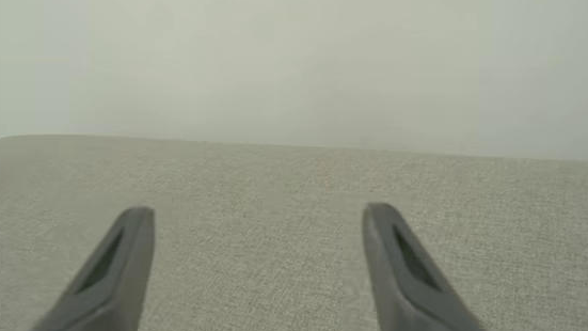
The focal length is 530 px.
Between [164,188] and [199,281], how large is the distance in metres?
0.12

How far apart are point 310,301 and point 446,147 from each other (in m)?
0.33

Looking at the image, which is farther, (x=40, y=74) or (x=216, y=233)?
(x=40, y=74)

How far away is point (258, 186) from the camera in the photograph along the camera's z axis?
36.8cm

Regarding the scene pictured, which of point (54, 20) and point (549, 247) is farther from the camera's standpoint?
point (54, 20)

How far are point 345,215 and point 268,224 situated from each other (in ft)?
0.15

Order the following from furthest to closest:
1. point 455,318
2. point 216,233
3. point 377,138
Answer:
point 377,138, point 216,233, point 455,318

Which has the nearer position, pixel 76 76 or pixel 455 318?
pixel 455 318

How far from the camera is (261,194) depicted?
0.35 metres

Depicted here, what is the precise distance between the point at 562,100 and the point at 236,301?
368 millimetres

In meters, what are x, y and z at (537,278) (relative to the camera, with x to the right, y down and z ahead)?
(0.115, 0.053, 0.247)

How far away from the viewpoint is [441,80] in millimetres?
514

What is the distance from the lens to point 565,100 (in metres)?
0.48

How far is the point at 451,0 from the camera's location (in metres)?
0.48

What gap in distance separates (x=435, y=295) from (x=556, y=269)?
19.7 cm

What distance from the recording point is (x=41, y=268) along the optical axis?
31.5cm

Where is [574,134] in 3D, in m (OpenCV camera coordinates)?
(0.255, -0.029, 0.486)

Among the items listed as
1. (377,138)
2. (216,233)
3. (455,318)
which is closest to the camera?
(455,318)

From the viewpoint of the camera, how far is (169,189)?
1.259ft

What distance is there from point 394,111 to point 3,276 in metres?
0.39

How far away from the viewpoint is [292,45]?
55.8cm

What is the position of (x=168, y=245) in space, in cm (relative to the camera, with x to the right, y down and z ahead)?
(-7.7, 4.9, 31.6)

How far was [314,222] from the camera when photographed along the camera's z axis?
1.033 feet
